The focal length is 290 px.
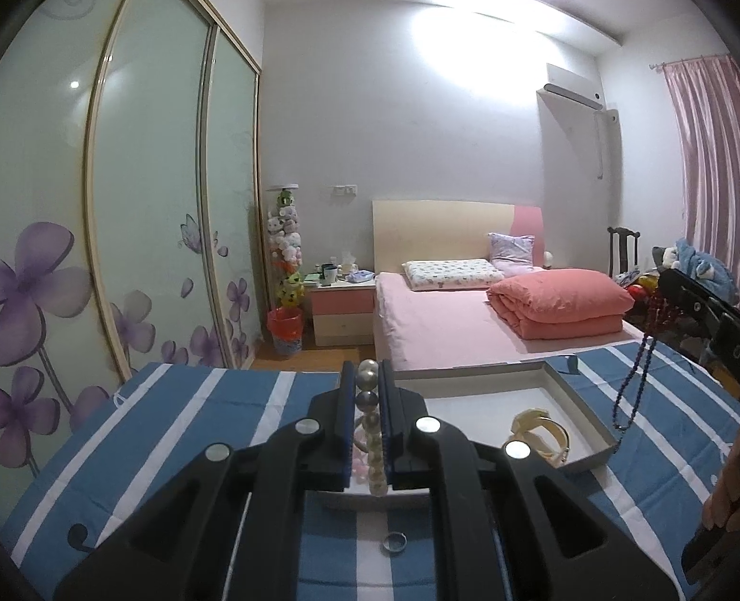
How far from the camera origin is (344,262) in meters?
2.168

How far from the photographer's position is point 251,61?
150.9cm

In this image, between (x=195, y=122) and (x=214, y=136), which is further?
(x=214, y=136)

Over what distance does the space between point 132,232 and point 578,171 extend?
10.756 feet

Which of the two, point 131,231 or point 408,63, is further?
point 408,63

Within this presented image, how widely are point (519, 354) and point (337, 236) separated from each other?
158.5 cm

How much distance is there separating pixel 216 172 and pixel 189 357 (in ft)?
3.313

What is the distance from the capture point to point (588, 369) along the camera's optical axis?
0.409 m

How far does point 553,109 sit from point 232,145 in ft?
8.965

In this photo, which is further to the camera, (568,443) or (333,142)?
(333,142)

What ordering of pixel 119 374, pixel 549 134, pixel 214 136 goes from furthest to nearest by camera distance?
1. pixel 549 134
2. pixel 214 136
3. pixel 119 374

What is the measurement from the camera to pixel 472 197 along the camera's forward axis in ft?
7.023

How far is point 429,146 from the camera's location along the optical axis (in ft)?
6.617

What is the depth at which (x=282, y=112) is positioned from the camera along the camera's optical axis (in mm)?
1883

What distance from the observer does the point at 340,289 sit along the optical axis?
1.966 meters

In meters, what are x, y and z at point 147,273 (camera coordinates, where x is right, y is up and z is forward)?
(-0.845, 0.102, 0.877)

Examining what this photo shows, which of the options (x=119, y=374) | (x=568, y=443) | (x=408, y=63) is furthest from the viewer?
(x=408, y=63)

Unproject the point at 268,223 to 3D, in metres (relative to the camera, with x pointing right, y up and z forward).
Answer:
(-0.723, 0.545, 1.951)

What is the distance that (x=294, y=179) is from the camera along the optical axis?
2057 mm

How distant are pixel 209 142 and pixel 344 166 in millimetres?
1065

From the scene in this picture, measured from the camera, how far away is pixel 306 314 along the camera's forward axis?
215.4 centimetres

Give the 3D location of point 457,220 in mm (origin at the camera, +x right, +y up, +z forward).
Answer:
(679, 620, 2135)

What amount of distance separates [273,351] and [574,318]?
1899mm
